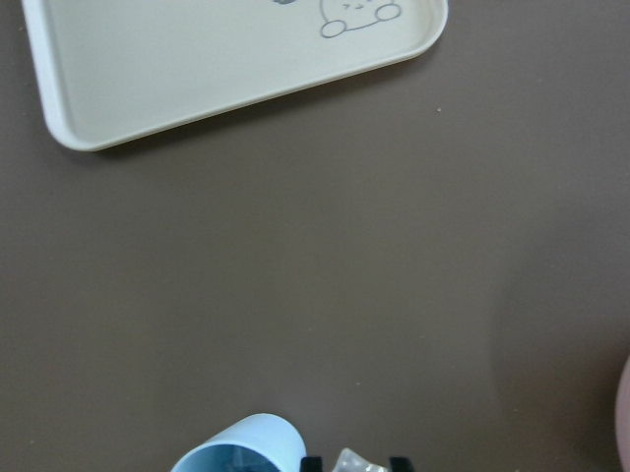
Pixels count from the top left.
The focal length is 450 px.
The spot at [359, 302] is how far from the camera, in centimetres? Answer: 31.7
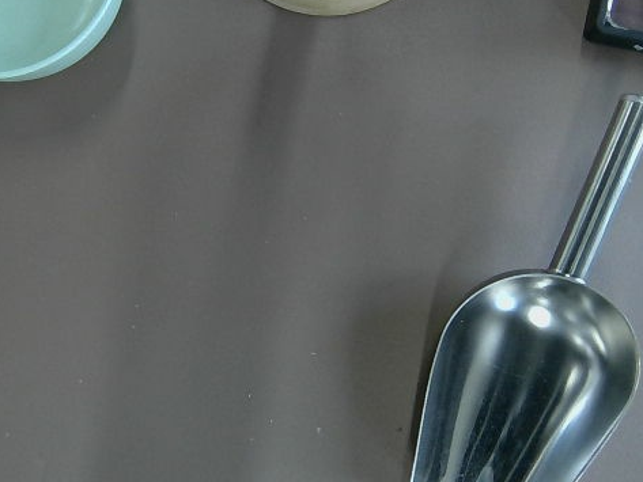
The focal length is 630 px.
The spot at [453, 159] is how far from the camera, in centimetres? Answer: 36.3
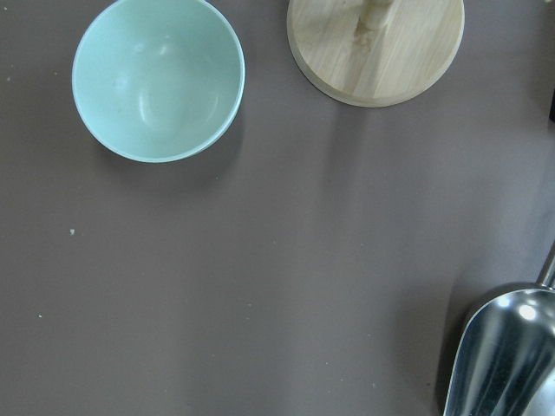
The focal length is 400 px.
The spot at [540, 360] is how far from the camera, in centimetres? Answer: 30.3
